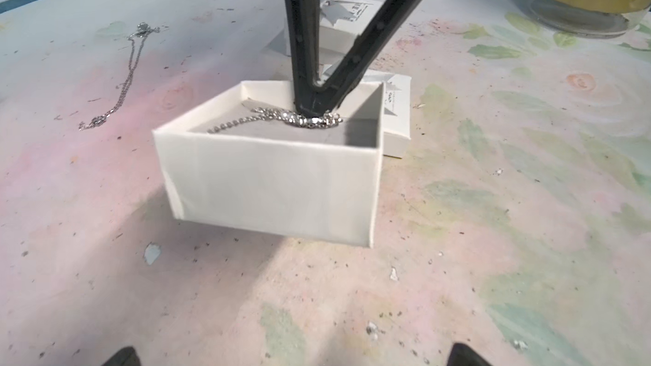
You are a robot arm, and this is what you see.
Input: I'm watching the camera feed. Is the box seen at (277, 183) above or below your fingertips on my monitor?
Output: Above.
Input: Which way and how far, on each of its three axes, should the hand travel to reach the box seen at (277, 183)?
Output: Left 0.4 cm; up 4.6 cm; forward 1.4 cm.
